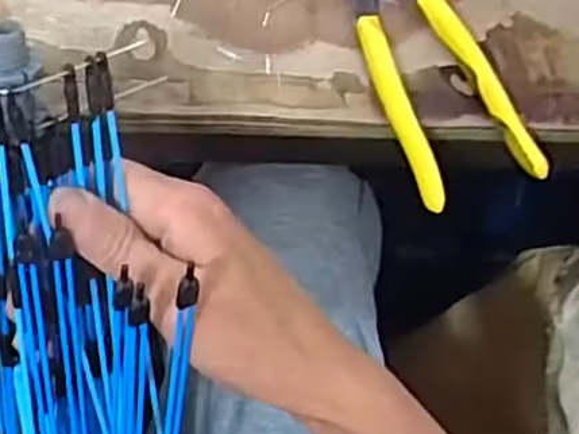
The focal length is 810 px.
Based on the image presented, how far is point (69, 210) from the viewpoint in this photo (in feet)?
0.922

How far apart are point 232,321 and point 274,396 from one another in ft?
0.104

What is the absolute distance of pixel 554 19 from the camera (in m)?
0.467

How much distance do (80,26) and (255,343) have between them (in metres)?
0.212

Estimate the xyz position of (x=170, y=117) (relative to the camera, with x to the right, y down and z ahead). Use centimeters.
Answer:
(-6.0, -4.9, 40.5)

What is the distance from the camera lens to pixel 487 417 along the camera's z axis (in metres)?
0.628

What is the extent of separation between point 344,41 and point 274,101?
5.2cm

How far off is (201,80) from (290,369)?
0.584 feet

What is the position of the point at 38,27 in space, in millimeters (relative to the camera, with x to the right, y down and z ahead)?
(-128, -97, 408)

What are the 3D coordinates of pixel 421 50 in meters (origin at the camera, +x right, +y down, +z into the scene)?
(0.065, -0.085, 0.451)

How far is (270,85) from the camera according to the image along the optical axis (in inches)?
16.69

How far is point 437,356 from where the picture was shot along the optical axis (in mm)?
684

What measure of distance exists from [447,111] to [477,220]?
404 mm

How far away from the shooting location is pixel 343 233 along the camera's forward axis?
18.40 inches

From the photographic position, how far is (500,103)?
0.427 m

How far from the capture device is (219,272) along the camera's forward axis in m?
0.286

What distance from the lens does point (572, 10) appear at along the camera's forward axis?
0.471m
